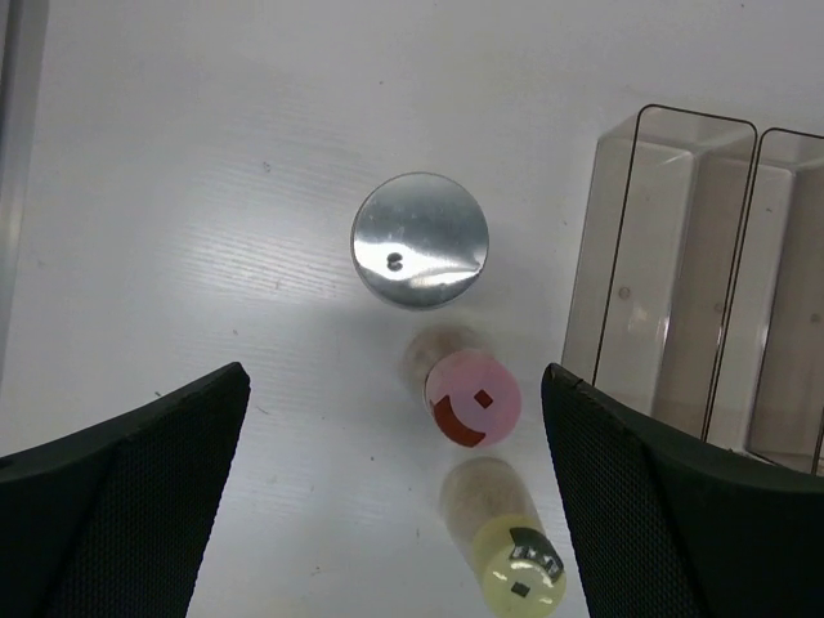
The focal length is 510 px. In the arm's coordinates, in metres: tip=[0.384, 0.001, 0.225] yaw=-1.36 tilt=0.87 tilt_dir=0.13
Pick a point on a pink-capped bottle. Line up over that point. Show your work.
Pink-capped bottle: at (473, 398)
Spot straight below the gripper: (376, 332)
Gap right in the picture: about 0.047 m
Gap up in the picture: about -0.028 m
Picture right, in the arm's axes = (cos(yaw), sin(yaw)) = (cos(-1.36), sin(-1.36)) = (0.209, -0.978)
Picture up, in the arm's axes = (-sin(yaw), cos(yaw)) = (0.978, 0.209)
Move = gap right * picture right + gap up * picture up = 0.047 * (0.209, -0.978) + (-0.028) * (0.978, 0.209) = (-0.018, -0.052) m
Goal = tip + move = (0.384, 0.001) + (-0.018, -0.052) = (0.366, -0.051) m
Length of the move = sqrt((-0.018)^2 + (-0.052)^2) = 0.055 m
Lined up to begin with (within 0.02 m)? 0.055 >= 0.02, so no
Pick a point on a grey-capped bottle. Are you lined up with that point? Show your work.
Grey-capped bottle: at (421, 240)
Spot straight below the gripper: (376, 332)
Gap right in the picture: about 0.015 m
Gap up in the picture: about 0.046 m
Picture right, in the arm's axes = (cos(yaw), sin(yaw)) = (cos(-1.36), sin(-1.36)) = (0.209, -0.978)
Picture up, in the arm's axes = (-sin(yaw), cos(yaw)) = (0.978, 0.209)
Move = gap right * picture right + gap up * picture up = 0.015 * (0.209, -0.978) + 0.046 * (0.978, 0.209) = (0.048, -0.005) m
Goal = tip + move = (0.384, 0.001) + (0.048, -0.005) = (0.432, -0.004) m
Length of the move = sqrt(0.048^2 + (-0.005)^2) = 0.048 m
Lined up (within 0.02 m)? 0.048 >= 0.02, so no
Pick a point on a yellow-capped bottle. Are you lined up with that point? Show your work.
Yellow-capped bottle: at (522, 572)
Spot straight below the gripper: (376, 332)
Gap right in the picture: about 0.076 m
Gap up in the picture: about -0.123 m
Picture right, in the arm's axes = (cos(yaw), sin(yaw)) = (cos(-1.36), sin(-1.36)) = (0.209, -0.978)
Picture up, in the arm's axes = (-sin(yaw), cos(yaw)) = (0.978, 0.209)
Move = gap right * picture right + gap up * picture up = 0.076 * (0.209, -0.978) + (-0.123) * (0.978, 0.209) = (-0.104, -0.100) m
Goal = tip + move = (0.384, 0.001) + (-0.104, -0.100) = (0.280, -0.099) m
Length of the move = sqrt((-0.104)^2 + (-0.100)^2) = 0.144 m
Lined up (within 0.02 m)? 0.144 >= 0.02, so no
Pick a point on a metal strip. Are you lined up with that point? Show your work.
Metal strip: at (19, 155)
Spot straight below the gripper: (376, 332)
Gap right in the picture: about -0.240 m
Gap up in the picture: about 0.118 m
Picture right, in the arm's axes = (cos(yaw), sin(yaw)) = (cos(-1.36), sin(-1.36)) = (0.209, -0.978)
Picture up, in the arm's axes = (-sin(yaw), cos(yaw)) = (0.978, 0.209)
Move = gap right * picture right + gap up * picture up = -0.240 * (0.209, -0.978) + 0.118 * (0.978, 0.209) = (0.065, 0.259) m
Goal = tip + move = (0.384, 0.001) + (0.065, 0.259) = (0.449, 0.260) m
Length of the move = sqrt(0.065^2 + 0.259^2) = 0.267 m
Lined up (within 0.02 m)? 0.267 >= 0.02, so no
